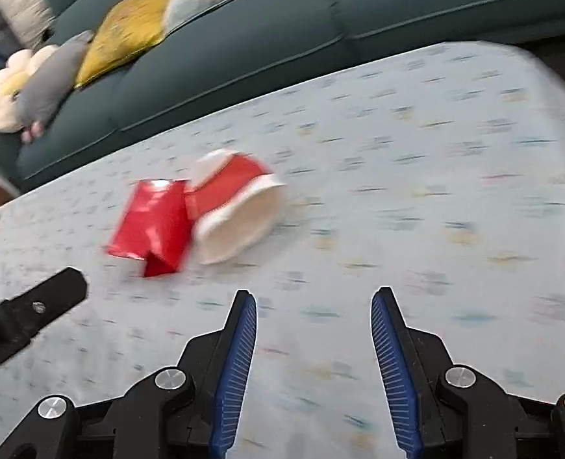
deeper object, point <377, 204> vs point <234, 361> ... point <377, 204>
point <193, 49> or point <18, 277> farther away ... point <193, 49>
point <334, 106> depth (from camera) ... 378mm
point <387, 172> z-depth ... 294mm
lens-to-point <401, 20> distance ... 671mm
